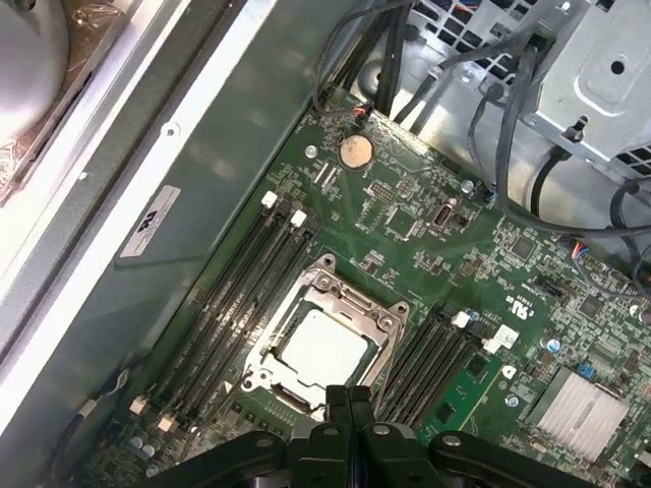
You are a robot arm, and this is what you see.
square cpu pixel = (320, 346)
